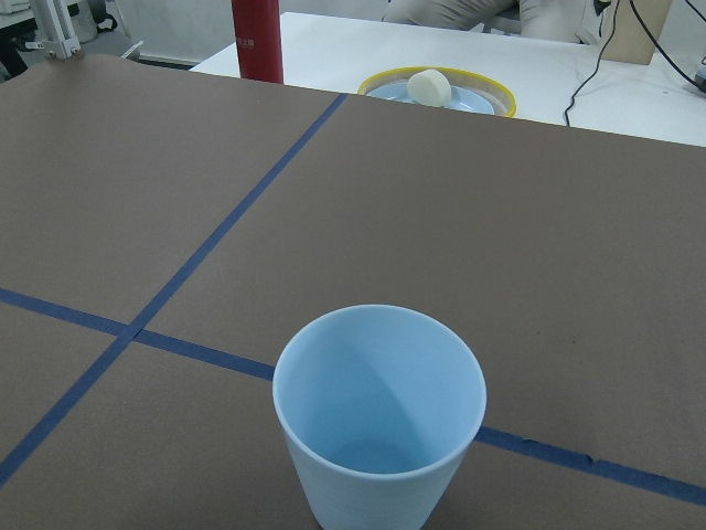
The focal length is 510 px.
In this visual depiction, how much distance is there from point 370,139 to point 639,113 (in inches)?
21.98

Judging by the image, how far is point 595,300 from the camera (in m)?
0.34

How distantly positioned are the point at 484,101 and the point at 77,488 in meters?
0.68

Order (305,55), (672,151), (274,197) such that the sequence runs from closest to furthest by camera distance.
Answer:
(274,197)
(672,151)
(305,55)

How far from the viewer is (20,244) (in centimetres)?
38.3

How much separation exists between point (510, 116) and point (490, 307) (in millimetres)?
416

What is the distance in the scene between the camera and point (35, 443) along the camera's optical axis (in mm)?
260

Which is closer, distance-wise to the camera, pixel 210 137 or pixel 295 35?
pixel 210 137

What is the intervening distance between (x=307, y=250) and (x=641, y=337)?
0.23m

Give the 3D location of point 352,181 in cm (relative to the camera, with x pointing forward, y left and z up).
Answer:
(45.8, 0.0, 7.6)

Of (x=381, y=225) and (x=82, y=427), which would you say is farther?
(x=381, y=225)

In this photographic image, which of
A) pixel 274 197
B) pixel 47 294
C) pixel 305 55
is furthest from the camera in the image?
pixel 305 55

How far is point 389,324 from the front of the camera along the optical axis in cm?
21.9

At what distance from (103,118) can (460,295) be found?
435 millimetres

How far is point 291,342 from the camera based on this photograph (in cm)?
19.7

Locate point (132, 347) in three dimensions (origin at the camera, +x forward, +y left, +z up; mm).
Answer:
(309, 133, -48)

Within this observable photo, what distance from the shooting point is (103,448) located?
258 millimetres

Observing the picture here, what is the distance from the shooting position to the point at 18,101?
0.58 metres

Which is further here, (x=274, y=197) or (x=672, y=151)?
(x=672, y=151)

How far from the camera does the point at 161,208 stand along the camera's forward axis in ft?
1.39

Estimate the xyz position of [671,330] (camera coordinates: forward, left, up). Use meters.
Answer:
(0.324, -0.202, -0.040)

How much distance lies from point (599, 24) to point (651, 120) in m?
0.50

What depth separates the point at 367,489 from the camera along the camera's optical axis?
16.4cm
